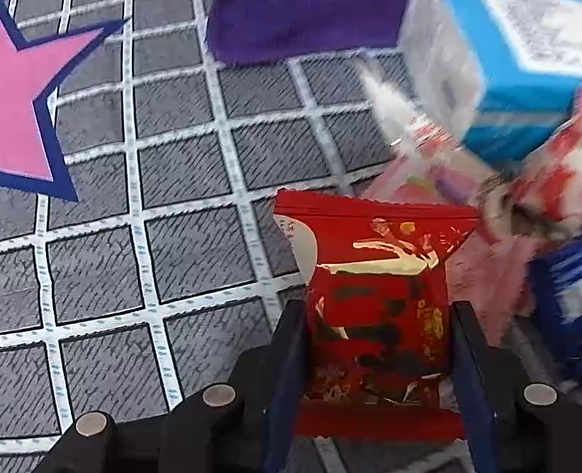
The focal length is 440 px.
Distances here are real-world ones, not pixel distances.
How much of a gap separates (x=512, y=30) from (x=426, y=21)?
4.4 cm

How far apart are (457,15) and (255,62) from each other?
0.332 ft

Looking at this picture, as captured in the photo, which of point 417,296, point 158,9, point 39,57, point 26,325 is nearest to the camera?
point 417,296

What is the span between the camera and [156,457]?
7.3 cm

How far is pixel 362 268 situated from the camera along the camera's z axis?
0.342 feet

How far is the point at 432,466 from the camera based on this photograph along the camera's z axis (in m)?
0.13

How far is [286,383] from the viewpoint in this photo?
9.0 centimetres

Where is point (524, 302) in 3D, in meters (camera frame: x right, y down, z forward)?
(0.088, 0.027, 0.149)

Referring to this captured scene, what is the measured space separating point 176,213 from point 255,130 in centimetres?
5.2

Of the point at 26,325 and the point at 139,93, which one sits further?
the point at 139,93

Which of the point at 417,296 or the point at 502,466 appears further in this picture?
the point at 417,296

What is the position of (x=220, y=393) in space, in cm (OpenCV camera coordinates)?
(-1.5, 3.1, 8.3)

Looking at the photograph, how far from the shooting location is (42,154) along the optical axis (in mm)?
176

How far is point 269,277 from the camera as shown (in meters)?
0.16

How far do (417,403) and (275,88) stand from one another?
0.506 feet

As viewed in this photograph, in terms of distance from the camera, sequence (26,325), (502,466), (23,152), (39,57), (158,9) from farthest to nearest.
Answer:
1. (158,9)
2. (39,57)
3. (23,152)
4. (26,325)
5. (502,466)

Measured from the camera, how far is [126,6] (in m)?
0.22

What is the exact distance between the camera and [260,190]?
6.88 inches

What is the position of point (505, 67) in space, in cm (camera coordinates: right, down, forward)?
(8.1, -6.5, 14.5)

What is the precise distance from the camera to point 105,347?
143 millimetres

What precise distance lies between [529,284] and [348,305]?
87 mm

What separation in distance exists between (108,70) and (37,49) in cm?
5.9
